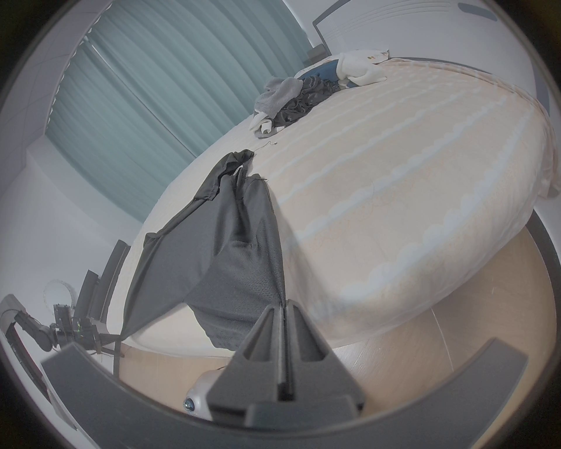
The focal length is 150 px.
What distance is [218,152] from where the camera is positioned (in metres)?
0.721

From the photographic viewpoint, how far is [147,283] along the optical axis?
29.8 centimetres

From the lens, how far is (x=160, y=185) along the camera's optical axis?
170.2 cm

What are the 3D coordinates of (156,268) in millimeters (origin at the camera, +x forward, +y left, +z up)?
(311, 312, -111)

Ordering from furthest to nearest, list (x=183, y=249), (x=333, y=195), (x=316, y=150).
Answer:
(x=183, y=249)
(x=316, y=150)
(x=333, y=195)

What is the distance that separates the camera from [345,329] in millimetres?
114

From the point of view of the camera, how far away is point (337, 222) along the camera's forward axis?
0.489ft

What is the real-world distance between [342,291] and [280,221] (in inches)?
4.37

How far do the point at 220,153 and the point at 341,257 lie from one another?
2.515ft

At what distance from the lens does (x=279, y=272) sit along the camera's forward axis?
0.435 feet

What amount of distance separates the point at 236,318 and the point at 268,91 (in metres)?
0.568

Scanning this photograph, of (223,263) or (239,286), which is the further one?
(223,263)

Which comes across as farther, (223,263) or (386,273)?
(223,263)

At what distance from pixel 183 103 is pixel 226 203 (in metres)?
1.711

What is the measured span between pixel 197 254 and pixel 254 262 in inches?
5.73

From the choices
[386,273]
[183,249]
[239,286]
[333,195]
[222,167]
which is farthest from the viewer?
[222,167]

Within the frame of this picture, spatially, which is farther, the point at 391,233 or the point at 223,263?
the point at 223,263

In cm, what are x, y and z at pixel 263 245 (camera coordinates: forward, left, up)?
(15.9, 1.7, -2.1)

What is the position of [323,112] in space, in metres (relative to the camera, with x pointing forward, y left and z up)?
(0.343, -0.116, 0.301)

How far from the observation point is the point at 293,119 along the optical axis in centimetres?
38.8

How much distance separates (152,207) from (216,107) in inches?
68.76

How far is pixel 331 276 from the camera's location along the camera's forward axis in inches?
4.87

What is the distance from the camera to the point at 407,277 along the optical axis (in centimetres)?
9.7
